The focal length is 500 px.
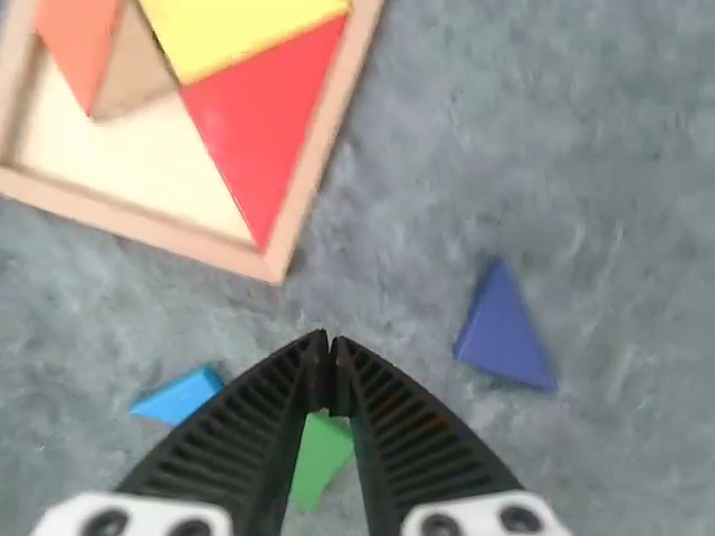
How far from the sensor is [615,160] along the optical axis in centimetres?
21.0

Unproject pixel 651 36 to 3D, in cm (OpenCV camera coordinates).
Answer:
(11.4, -9.4, 20.4)

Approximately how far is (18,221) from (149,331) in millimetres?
65

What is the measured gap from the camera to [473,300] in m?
0.214

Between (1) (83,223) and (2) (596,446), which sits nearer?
(1) (83,223)

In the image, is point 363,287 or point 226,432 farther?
point 363,287

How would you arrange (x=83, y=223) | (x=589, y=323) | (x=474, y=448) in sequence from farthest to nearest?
(x=589, y=323)
(x=83, y=223)
(x=474, y=448)

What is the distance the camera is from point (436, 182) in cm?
20.5

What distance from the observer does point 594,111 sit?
20.6 cm

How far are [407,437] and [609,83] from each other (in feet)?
0.587

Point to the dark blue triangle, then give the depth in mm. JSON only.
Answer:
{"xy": [502, 335], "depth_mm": 211}

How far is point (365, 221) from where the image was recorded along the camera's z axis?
0.675 ft

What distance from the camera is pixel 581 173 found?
8.24 inches

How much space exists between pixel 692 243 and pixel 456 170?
108 mm

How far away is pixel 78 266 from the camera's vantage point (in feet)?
0.659

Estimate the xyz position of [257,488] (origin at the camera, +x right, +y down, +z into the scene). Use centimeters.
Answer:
(-1.8, 3.5, 8.0)

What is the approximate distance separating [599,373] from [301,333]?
0.433 ft

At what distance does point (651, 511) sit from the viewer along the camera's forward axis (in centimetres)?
23.7
